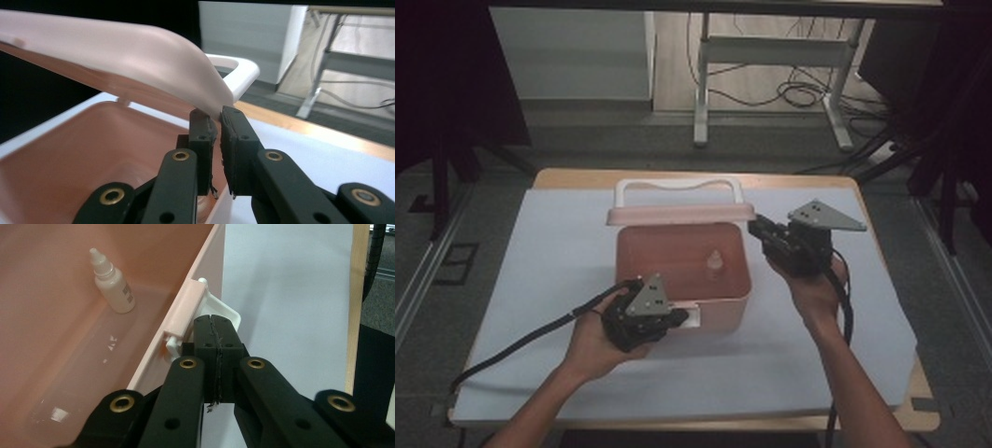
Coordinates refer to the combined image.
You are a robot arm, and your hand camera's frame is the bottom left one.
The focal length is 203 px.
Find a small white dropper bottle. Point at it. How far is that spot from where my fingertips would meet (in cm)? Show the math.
Where the fingertips would meet: pixel (206, 327), depth ≈ 10.8 cm
Small white dropper bottle: pixel (111, 281), depth ≈ 21.3 cm
Forward = object depth − fingertip depth = 21.3 − 10.8 = 10.5 cm
Right of the fingertips ≈ -9.6 cm
Down from the fingertips ≈ -5.3 cm
Distance = √(forward² + right² + down²) = √(10.5² + (-9.6)² + (-5.3)²) = 15.2 cm
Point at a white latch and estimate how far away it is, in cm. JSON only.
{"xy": [219, 312], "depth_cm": 12.3}
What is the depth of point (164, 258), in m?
0.23
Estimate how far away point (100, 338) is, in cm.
24.1
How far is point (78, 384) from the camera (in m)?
0.21
